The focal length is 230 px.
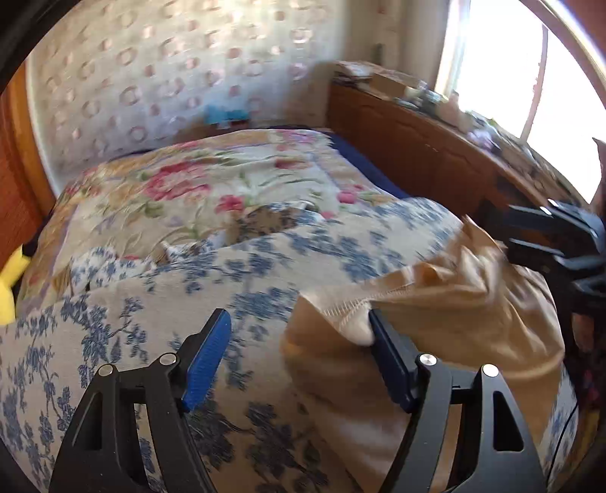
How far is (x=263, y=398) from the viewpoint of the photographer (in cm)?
11.5

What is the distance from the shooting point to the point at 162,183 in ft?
2.32

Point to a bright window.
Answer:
(530, 57)

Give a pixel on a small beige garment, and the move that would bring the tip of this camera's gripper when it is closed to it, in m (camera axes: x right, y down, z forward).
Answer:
(447, 325), offset (0.086, 0.004, -0.022)

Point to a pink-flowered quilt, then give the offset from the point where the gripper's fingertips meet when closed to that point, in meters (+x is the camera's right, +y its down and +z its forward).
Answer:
(212, 178), offset (-0.288, -0.305, 0.612)

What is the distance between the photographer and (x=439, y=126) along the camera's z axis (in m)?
0.98

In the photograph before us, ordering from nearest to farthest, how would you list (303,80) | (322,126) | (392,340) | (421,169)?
(392,340), (421,169), (303,80), (322,126)

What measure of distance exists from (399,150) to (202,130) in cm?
136.5

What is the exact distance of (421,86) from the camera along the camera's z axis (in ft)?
3.76

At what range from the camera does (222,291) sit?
0.516 feet

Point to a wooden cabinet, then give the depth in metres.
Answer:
[424, 151], 1.103 metres

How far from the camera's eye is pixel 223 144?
0.94 metres

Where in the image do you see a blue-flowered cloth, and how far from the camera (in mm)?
[159,303], 144 mm

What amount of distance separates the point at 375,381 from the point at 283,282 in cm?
9.6

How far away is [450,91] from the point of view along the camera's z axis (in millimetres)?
1069

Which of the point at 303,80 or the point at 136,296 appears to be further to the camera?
the point at 303,80

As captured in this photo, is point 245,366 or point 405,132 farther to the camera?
point 405,132

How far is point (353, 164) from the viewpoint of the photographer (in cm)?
95.3

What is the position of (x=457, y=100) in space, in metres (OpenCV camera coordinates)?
(0.986, -0.956, 0.937)

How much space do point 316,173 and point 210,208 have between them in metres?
0.42

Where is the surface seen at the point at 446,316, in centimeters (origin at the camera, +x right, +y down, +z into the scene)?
(8.5, 3.4, 11.1)

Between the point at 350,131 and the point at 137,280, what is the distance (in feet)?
5.92
